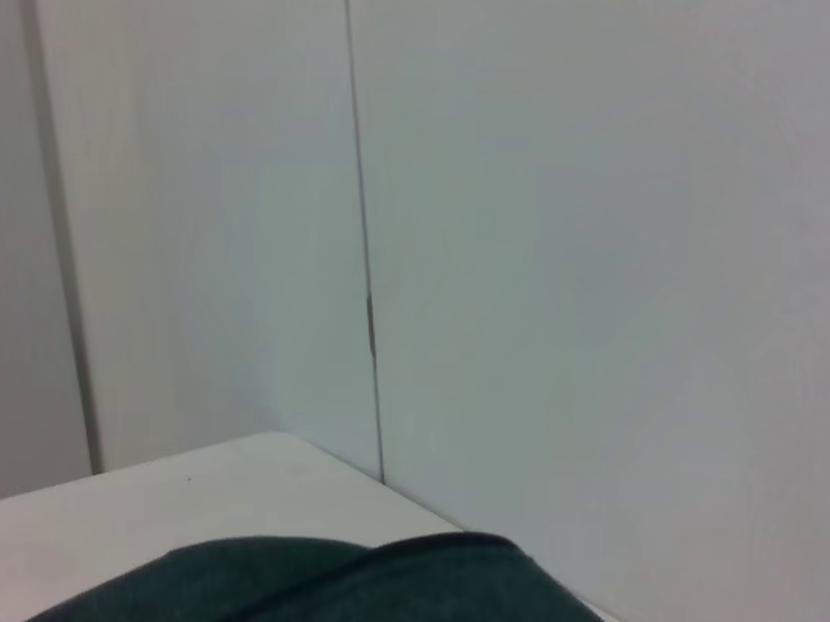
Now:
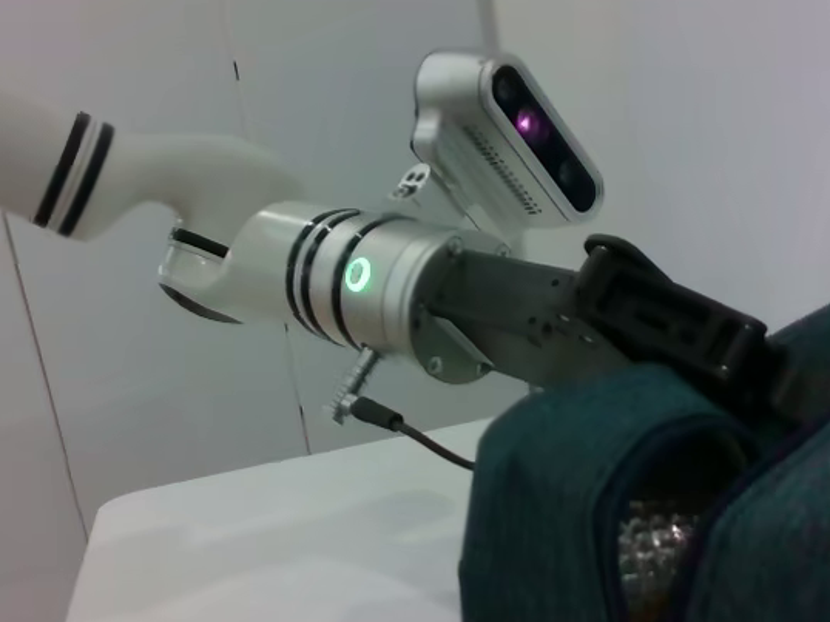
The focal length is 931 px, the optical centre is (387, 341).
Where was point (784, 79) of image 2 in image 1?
[266, 187]
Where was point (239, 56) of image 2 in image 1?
out of view
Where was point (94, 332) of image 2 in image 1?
out of view
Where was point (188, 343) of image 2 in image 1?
out of view
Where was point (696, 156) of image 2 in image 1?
[205, 237]
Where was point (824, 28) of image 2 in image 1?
[293, 151]
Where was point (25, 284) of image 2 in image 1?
out of view
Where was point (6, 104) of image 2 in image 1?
out of view
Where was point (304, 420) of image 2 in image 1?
out of view
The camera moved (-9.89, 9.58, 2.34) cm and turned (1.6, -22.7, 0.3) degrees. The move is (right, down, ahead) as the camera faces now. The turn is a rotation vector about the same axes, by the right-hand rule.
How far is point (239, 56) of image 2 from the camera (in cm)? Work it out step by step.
Match in image 1: out of view, so can't triangulate
Depth ≈ 141.4 cm
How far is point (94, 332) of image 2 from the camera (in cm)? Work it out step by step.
Match in image 1: out of view, so can't triangulate
Depth ≈ 148.9 cm
